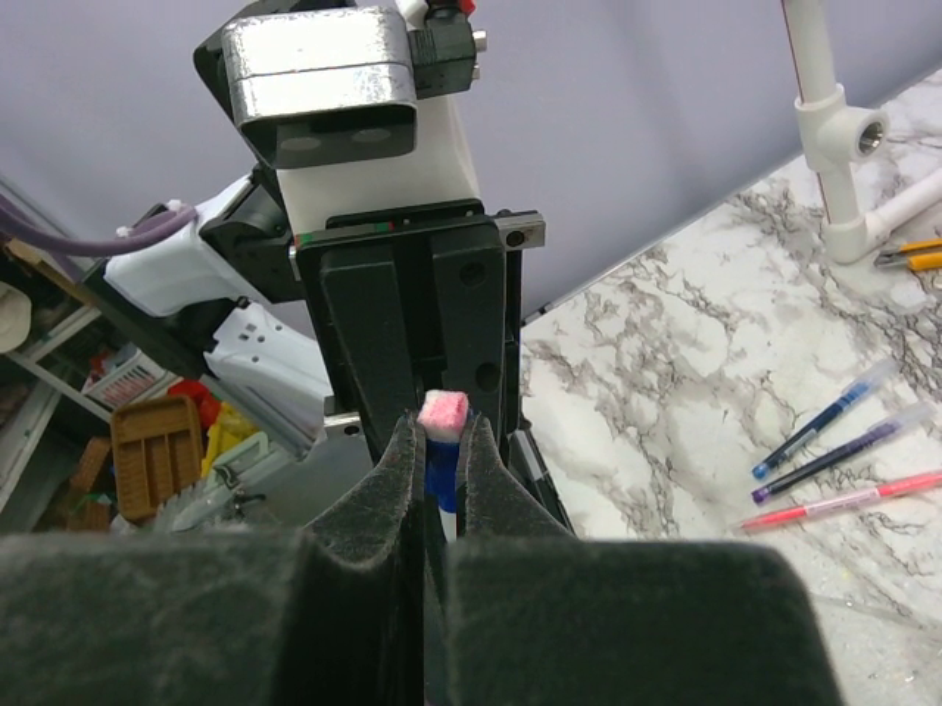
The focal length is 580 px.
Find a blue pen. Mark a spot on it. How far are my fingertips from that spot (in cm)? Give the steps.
Where the fingertips would meet: at (452, 433), depth ~ 14.9 cm
Blue pen: at (885, 368), depth ~ 45.5 cm
Ahead = object depth - fingertip depth = 45.5 - 14.9 = 30.6 cm
Right of the fingertips ~ 33.3 cm
Down from the fingertips ~ -1.1 cm
Straight-line distance = sqrt(ahead**2 + right**2 + down**2) = sqrt(30.6**2 + 33.3**2 + (-1.1)**2) = 45.2 cm
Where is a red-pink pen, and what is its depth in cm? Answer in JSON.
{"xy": [875, 493], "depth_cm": 39.8}
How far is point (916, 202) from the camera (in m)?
0.522
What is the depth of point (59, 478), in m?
2.321
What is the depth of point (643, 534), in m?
0.475
